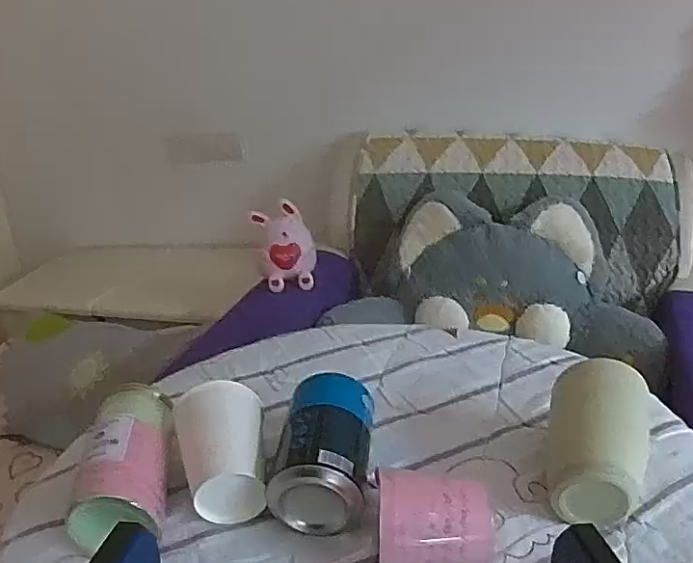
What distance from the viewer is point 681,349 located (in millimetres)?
801

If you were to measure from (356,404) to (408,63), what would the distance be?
41.29 inches

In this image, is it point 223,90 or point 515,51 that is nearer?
point 515,51

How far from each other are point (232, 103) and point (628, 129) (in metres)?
0.950

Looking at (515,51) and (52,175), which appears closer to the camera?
(515,51)

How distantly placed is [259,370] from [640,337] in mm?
630

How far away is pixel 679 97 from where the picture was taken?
3.557 ft

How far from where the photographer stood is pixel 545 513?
363 mm

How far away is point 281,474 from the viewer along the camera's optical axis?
355 millimetres

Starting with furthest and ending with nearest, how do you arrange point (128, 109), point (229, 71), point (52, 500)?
1. point (128, 109)
2. point (229, 71)
3. point (52, 500)

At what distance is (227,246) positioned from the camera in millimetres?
1662

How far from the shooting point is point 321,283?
1.116m

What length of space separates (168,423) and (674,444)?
15.76 inches

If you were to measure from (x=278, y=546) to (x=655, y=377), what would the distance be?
2.335ft

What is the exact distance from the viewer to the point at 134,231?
5.755 feet

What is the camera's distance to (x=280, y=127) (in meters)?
1.452

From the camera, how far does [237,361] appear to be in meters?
0.587

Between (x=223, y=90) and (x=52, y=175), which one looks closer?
(x=223, y=90)

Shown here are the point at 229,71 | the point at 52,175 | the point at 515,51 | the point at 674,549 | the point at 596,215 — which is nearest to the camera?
the point at 674,549

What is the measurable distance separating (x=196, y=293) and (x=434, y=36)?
2.645ft

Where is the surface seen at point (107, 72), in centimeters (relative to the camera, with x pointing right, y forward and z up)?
(-68.5, 156.7, 62.8)

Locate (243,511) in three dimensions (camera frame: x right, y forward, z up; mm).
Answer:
(-71, 378, -154)

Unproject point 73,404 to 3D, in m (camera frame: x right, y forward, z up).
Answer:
(-0.572, 1.135, -0.240)
